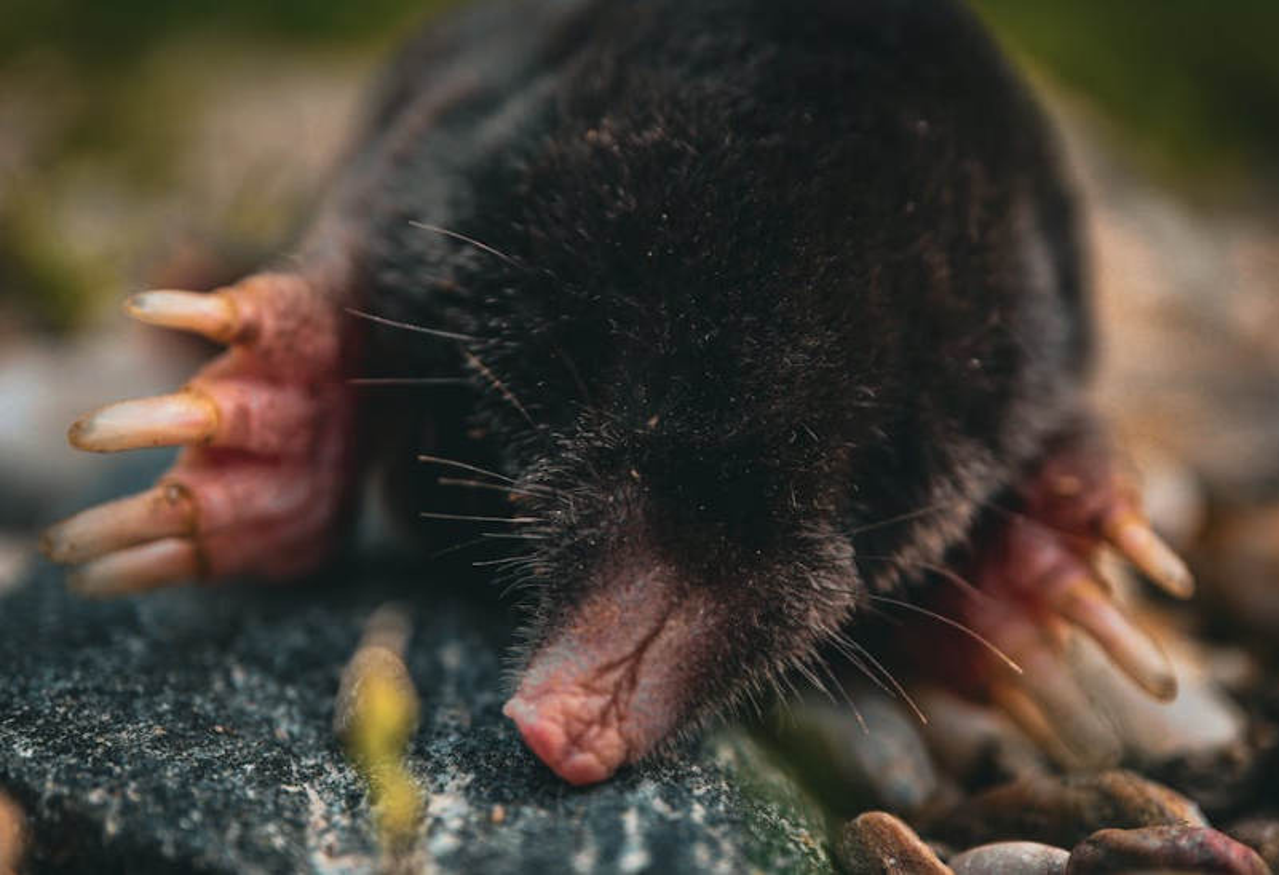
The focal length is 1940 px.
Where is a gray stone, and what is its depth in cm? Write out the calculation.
Position in the image: (1064, 808)
Edges: (926, 827), (1191, 802)
Apparent span = √((1191 − 926)² + (827 − 802)²) = 266 px
Real span ≈ 1.4 cm
Distance from the camera = focal length × real span ÷ apparent span = 1940 × 1.4 ÷ 266 = 10.2 cm
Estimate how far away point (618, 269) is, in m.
0.104
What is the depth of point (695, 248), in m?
0.103
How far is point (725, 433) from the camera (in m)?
0.099
